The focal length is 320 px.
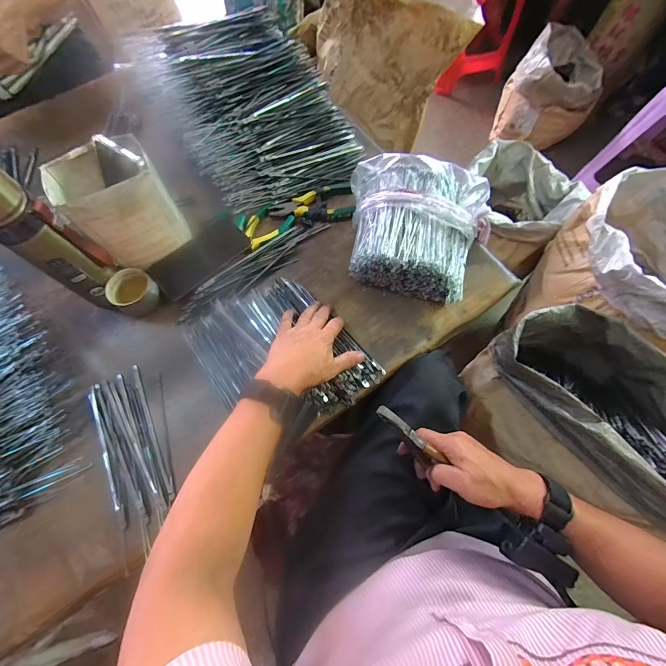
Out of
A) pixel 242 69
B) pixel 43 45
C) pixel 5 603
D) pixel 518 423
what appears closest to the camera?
pixel 5 603

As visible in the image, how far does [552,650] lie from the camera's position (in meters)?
0.224

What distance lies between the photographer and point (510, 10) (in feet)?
4.881

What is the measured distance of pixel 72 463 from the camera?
42.6 centimetres

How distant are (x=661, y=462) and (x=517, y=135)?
1573mm

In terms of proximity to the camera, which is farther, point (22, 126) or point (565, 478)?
point (22, 126)

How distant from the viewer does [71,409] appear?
0.452m

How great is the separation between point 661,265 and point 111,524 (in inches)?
51.05

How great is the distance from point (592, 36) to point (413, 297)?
74.48 inches

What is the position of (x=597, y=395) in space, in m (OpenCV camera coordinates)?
(0.552, 0.130, 0.676)

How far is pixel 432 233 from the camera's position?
0.462m

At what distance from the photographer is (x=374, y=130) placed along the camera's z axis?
1055mm

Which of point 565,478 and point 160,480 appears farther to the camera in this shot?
point 565,478

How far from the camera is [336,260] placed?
0.534m

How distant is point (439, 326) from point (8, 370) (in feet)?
1.953

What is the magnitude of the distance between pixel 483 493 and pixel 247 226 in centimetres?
50.4

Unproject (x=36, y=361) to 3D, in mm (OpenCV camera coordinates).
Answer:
(-417, 40, 456)

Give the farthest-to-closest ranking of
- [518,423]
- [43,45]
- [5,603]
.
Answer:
[43,45], [518,423], [5,603]

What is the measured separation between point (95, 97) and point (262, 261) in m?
0.591

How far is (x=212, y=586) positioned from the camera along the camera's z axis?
0.801ft

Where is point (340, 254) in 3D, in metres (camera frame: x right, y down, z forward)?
(0.012, -0.130, 0.539)

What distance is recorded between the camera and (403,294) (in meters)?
0.514

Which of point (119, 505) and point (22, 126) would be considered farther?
point (22, 126)
